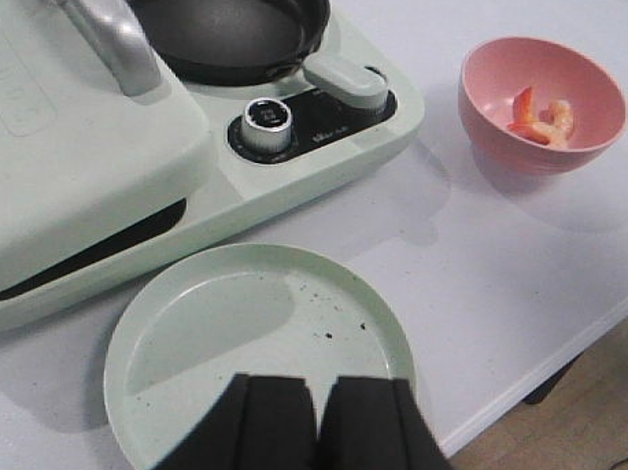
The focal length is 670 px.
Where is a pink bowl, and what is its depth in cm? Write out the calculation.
Location: (502, 66)
Opposite edges: (460, 105), (625, 105)
Size in pixels = 625 - 460 = 165 px
True size ≈ 13.5 cm
Distance from the camera = focal length × true size / size in pixels = 670 × 13.5 / 165 = 54.8 cm
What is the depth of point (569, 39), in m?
0.680
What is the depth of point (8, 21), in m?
0.398
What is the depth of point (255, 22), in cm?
52.9
